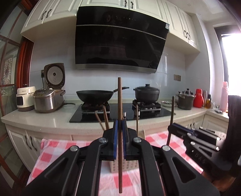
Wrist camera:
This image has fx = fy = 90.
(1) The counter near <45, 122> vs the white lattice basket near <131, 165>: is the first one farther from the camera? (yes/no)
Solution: yes
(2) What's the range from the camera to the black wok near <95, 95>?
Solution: approx. 0.620 meters
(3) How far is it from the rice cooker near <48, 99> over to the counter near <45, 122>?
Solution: approx. 0.207 meters
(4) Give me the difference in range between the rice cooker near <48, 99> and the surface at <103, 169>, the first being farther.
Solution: approx. 0.274 meters
